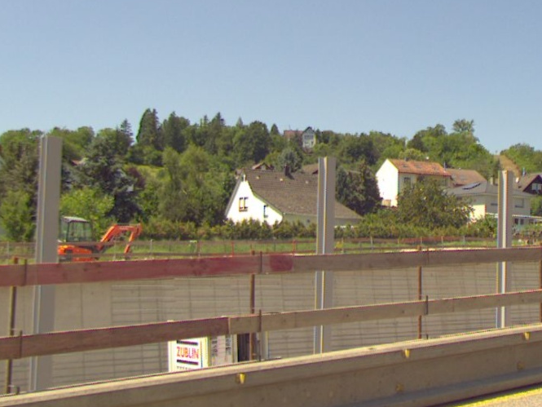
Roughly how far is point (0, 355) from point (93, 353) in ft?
12.1

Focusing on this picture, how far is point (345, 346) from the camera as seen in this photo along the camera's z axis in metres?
41.2

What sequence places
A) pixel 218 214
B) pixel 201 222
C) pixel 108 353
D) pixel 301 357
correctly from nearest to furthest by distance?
pixel 108 353 → pixel 301 357 → pixel 201 222 → pixel 218 214

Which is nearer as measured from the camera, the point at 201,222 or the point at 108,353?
the point at 108,353

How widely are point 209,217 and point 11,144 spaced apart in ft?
70.5

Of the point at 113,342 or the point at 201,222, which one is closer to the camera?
the point at 113,342

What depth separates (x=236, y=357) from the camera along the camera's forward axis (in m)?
28.0

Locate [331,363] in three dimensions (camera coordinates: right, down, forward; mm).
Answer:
(3069, 7680, 40373)

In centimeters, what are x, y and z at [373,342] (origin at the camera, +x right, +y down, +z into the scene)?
(549, 702, 4243)

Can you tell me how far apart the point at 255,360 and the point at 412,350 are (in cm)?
1683

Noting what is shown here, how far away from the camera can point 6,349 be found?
31.9m

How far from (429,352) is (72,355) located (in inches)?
635

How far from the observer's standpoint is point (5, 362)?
3181 cm

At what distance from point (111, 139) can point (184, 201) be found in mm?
9680

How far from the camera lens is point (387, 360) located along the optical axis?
114 feet

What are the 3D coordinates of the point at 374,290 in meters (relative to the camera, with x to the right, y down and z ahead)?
(5.61, 4.53, 43.23)

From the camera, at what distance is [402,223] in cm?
7740

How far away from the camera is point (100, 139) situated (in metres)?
79.5

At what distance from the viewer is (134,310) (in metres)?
35.2

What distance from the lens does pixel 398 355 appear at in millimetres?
42473

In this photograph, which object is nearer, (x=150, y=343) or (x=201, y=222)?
(x=150, y=343)

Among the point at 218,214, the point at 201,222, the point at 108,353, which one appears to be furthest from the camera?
the point at 218,214

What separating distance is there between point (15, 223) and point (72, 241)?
2836cm
